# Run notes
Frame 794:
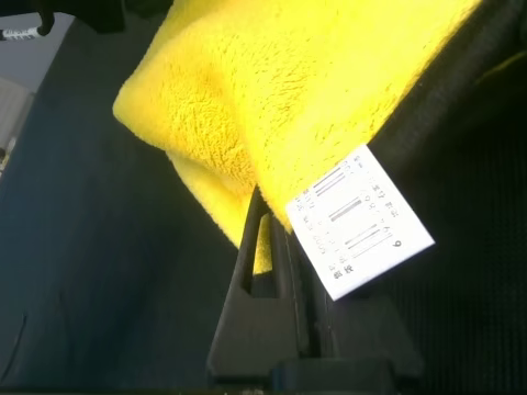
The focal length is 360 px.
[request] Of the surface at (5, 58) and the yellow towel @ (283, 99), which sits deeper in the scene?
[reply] The surface at (5, 58).
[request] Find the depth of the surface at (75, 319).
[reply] About 23.3 cm.
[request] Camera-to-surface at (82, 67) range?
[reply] About 32.6 cm.
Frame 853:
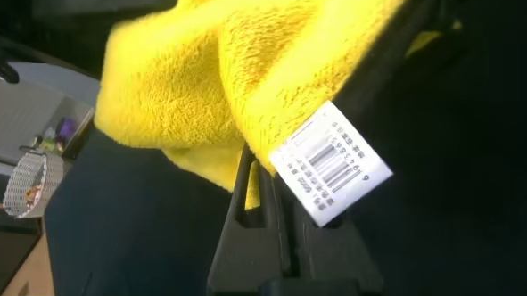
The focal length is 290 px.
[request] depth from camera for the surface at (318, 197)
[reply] About 7.7 cm.
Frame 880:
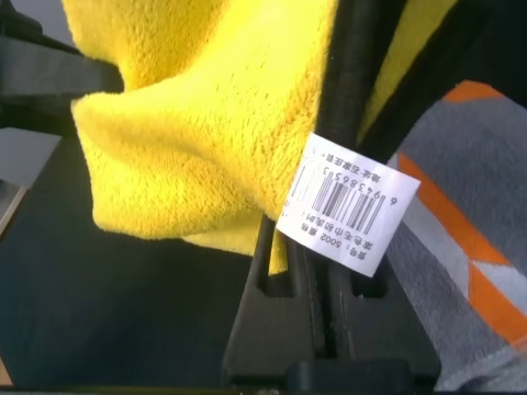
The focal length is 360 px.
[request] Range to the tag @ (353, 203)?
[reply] About 7.6 cm.
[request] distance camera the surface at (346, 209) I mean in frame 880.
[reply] About 7.6 cm.
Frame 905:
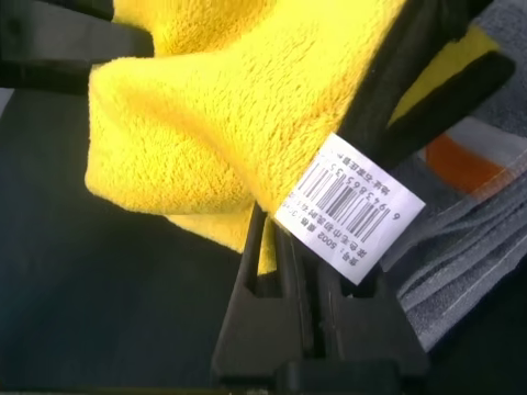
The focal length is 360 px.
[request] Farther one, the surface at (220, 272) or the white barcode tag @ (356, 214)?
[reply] The surface at (220, 272).
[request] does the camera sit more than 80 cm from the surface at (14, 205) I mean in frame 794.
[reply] No.
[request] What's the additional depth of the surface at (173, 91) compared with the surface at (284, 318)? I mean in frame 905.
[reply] About 4.2 cm.
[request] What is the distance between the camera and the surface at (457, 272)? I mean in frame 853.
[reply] About 14.7 cm.
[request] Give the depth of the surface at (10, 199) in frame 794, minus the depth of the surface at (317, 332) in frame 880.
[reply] 29.2 cm.
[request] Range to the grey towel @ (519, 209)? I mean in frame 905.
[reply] About 15.0 cm.
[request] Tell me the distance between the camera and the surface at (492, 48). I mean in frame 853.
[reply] About 17.9 cm.
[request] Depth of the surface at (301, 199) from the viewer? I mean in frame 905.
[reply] About 8.3 cm.
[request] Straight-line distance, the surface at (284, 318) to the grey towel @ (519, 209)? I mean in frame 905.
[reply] About 13.2 cm.
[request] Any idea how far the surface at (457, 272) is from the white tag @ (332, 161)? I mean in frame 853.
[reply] About 12.3 cm.
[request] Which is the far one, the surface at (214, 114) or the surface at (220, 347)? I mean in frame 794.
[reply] The surface at (214, 114).
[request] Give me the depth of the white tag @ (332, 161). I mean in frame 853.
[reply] About 7.7 cm.
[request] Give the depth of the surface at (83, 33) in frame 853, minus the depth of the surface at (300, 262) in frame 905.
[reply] 7.1 cm.
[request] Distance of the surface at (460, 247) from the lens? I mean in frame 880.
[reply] About 19.2 cm.
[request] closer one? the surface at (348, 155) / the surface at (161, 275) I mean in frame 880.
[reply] The surface at (348, 155).
